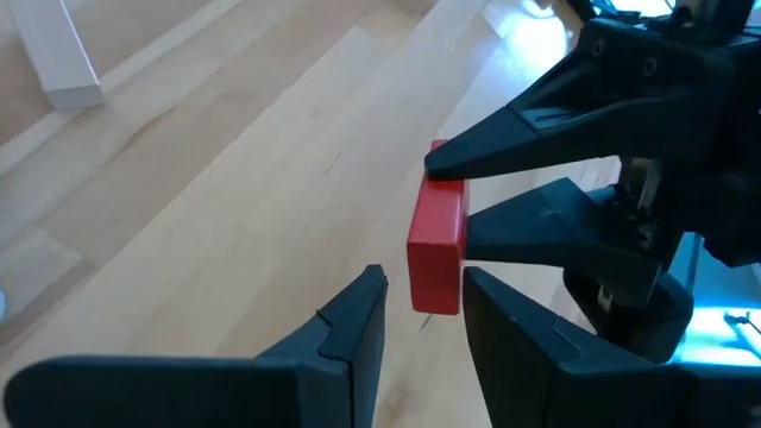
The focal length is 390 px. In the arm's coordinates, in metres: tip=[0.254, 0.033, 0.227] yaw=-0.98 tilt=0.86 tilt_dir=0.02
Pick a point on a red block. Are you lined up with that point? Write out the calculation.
Red block: at (436, 245)
Where the gripper would land if lowered vertically: (238, 329)
Offset right in the image ~ 0.002 m
Offset up in the image ~ 0.011 m
Image right, in the arm's axes = (cos(yaw), sin(yaw)) = (cos(-0.98), sin(-0.98)) = (0.557, -0.830)
Image up, in the arm's axes = (-sin(yaw), cos(yaw)) = (0.830, 0.557)
Move = offset right * image right + offset up * image up = 0.002 * (0.557, -0.830) + 0.011 * (0.830, 0.557) = (0.010, 0.004) m
New position = tip + move = (0.254, 0.033) + (0.010, 0.004) = (0.264, 0.037) m
Length of the move = sqrt(0.010**2 + 0.004**2) = 0.011 m
Lined up (within 0.02 m)? 0.011 < 0.02, so yes
